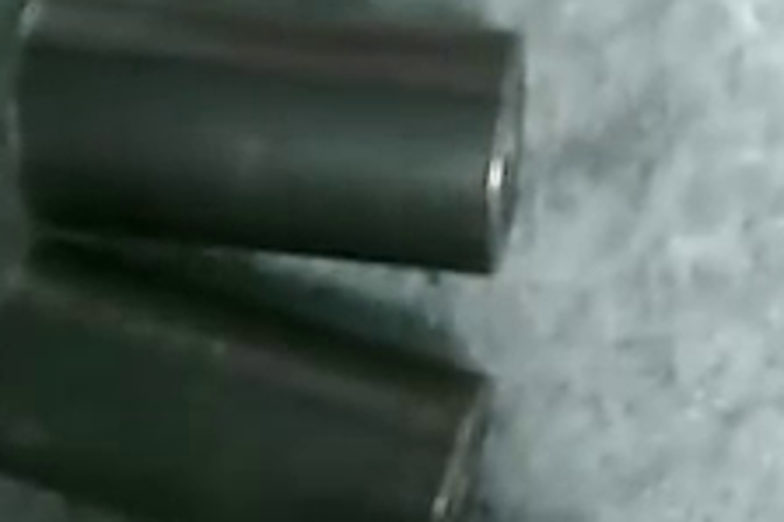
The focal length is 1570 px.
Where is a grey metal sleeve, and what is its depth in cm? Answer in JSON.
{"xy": [358, 141], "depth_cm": 10.5}
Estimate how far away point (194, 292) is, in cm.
11.1
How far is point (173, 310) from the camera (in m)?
0.108
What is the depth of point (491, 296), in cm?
11.8
